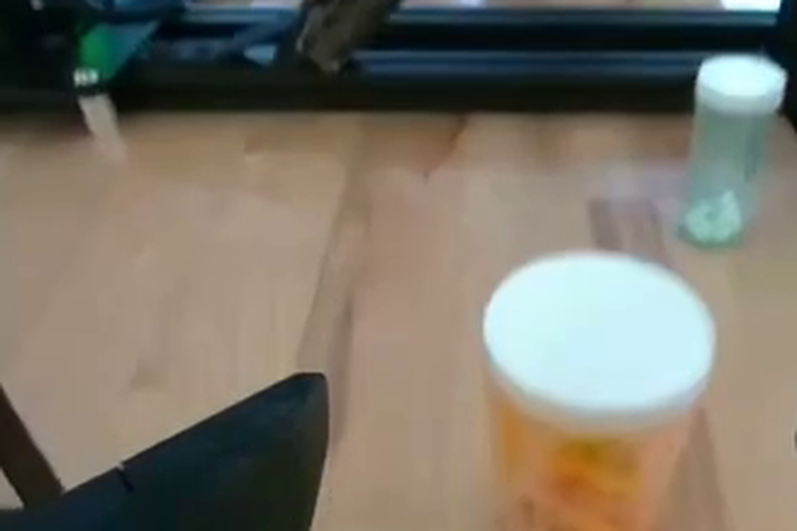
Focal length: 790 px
Is the white cap near column 598, row 330 narrow enough for a 61 mm grip? Return a boolean.
Answer: True
Seen in the photo, is the bottle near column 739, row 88 positioned left or right of the white cap near column 598, row 330?
Answer: right
Is the bottle less than 60 mm wide from edge to edge? Return a boolean.
Answer: True
